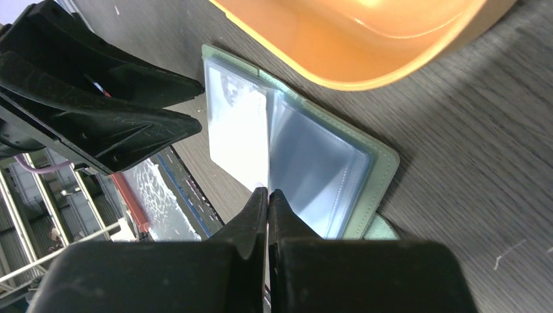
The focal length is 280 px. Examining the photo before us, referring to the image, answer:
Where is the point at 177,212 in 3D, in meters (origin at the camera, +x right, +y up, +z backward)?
(-0.163, -0.089, -0.478)

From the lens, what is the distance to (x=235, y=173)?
229mm

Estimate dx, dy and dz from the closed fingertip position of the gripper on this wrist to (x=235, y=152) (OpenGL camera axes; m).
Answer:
(-0.026, 0.024, -0.066)

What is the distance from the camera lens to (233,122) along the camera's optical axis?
20.1cm

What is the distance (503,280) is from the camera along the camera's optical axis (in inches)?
4.46

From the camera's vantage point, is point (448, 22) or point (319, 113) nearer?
point (448, 22)

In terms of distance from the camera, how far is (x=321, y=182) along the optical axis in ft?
0.515

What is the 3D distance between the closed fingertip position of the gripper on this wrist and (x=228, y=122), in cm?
7.8

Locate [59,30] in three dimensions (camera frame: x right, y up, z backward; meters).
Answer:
(-0.147, 0.089, -0.192)

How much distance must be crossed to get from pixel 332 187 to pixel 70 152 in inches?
7.16

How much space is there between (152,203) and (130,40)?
0.377m

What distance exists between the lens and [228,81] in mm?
185

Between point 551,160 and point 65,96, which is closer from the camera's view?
point 551,160

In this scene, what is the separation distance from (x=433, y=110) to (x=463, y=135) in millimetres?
14

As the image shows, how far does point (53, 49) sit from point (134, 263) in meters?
0.236

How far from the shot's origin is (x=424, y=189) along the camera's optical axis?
0.125m

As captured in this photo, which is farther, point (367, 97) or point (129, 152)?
point (129, 152)

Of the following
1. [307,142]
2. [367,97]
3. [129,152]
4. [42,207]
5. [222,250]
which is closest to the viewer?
[222,250]

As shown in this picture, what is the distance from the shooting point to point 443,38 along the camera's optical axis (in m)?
0.061

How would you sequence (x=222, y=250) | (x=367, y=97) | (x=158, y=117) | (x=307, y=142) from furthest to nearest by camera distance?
(x=158, y=117), (x=307, y=142), (x=367, y=97), (x=222, y=250)

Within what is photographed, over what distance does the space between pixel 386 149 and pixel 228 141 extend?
0.125m

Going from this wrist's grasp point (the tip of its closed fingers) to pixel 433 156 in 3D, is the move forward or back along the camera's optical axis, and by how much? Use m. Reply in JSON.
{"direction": "back", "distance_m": 0.034}

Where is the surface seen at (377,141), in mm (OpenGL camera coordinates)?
(47, 8, -128)

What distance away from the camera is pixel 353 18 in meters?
0.117

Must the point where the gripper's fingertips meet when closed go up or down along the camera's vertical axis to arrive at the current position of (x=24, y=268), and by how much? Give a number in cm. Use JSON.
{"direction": "down", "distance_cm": 119.7}

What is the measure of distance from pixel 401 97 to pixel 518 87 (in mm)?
38

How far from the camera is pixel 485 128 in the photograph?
0.098 m
